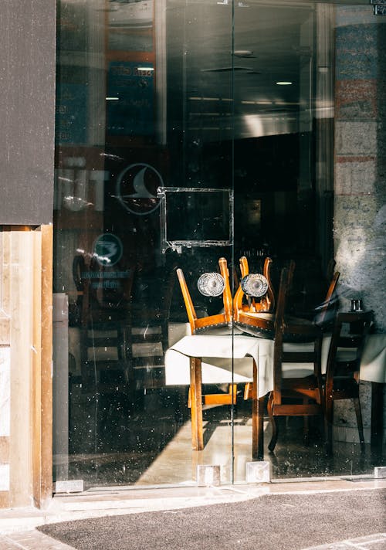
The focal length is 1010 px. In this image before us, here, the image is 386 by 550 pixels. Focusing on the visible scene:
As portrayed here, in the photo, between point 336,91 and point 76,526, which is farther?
point 336,91

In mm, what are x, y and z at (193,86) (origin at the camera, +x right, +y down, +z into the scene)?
(2, -1213, 6539)

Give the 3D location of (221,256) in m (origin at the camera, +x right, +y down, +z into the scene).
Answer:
(0.19, -0.12, 6.62)

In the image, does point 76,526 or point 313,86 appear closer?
point 76,526

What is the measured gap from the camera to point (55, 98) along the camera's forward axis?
6.12 meters

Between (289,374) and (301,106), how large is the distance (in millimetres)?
1796

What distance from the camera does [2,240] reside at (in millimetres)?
6023

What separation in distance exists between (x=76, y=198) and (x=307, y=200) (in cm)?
153

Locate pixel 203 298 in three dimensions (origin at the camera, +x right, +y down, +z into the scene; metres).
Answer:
(0.07, 0.15, 6.63)

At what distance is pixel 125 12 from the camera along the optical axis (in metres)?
6.49

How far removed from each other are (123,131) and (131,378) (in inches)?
62.4

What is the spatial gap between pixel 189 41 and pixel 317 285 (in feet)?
5.98

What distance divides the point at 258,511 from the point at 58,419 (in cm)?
138

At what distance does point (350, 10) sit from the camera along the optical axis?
6.87 metres

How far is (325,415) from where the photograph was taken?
272 inches

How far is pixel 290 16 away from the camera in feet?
22.1

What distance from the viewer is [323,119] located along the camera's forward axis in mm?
6797

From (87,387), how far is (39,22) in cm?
227

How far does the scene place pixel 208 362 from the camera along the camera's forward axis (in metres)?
6.71

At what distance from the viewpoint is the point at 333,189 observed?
6.83 m
